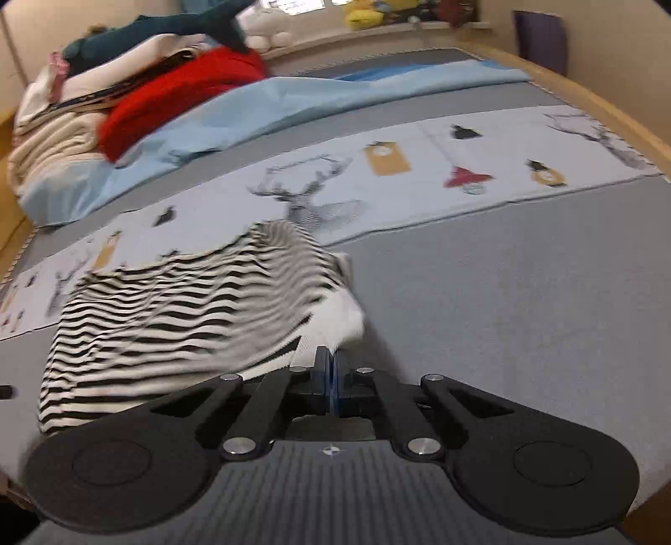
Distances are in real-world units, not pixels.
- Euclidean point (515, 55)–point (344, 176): 0.886 m
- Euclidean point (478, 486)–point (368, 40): 1.415 m
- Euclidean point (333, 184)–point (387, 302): 0.245 m
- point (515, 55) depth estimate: 0.719 m
